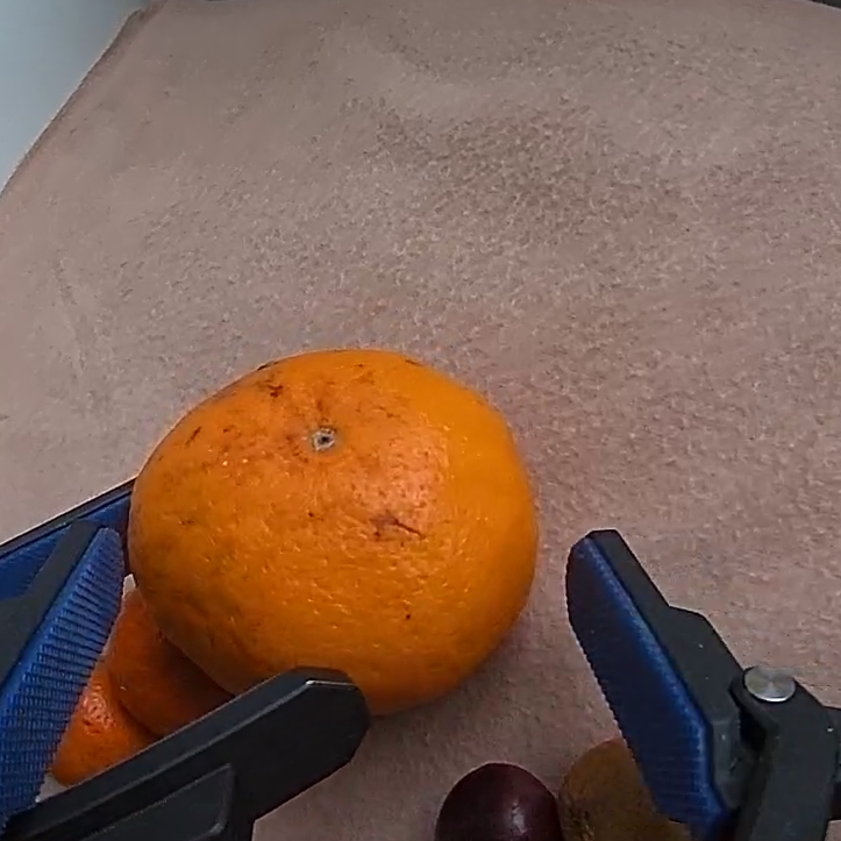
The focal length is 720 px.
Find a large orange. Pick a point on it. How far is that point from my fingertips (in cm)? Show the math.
Where the fingertips would meet: pixel (344, 546), depth ≈ 12.9 cm
Large orange: pixel (343, 508), depth ≈ 10.5 cm
Forward = object depth - fingertip depth = 10.5 - 12.9 = -2.4 cm
Right of the fingertips ≈ 0.0 cm
Down from the fingertips ≈ -1.3 cm
Total distance = √(forward² + right² + down²) = √((-2.4)² + 0.0² + (-1.3)²) = 2.7 cm
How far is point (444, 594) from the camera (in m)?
0.103
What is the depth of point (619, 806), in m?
0.090
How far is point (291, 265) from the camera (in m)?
0.202
